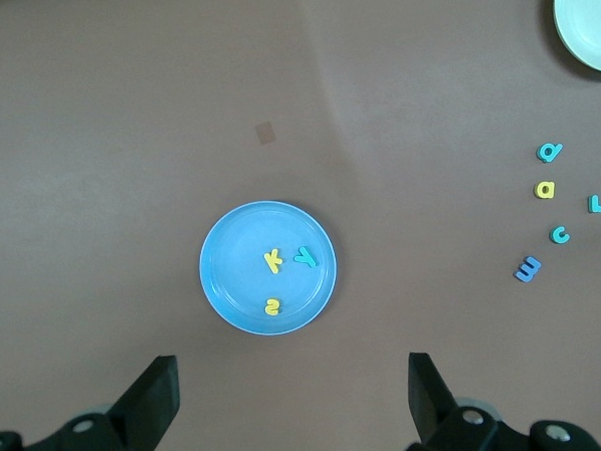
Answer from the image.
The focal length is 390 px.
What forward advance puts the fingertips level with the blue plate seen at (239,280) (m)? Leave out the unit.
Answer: 0.415
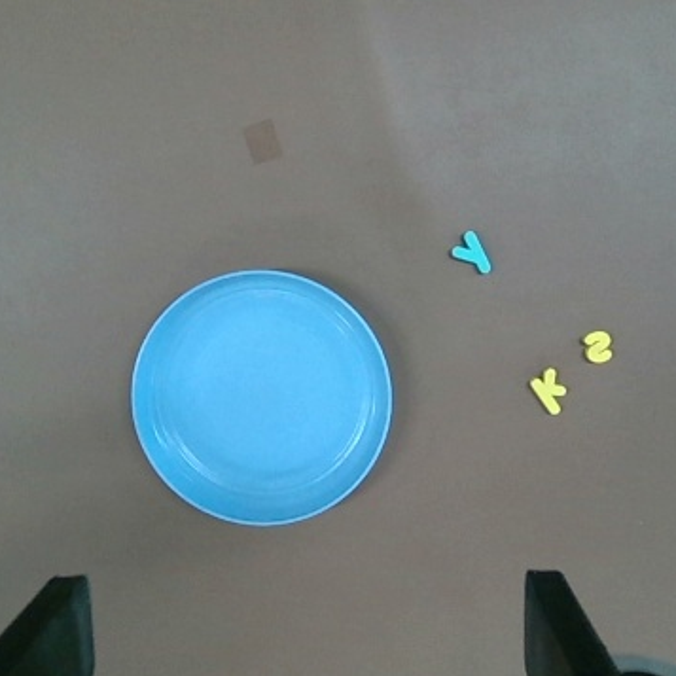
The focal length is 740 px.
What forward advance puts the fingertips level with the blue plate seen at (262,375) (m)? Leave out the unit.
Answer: 0.412
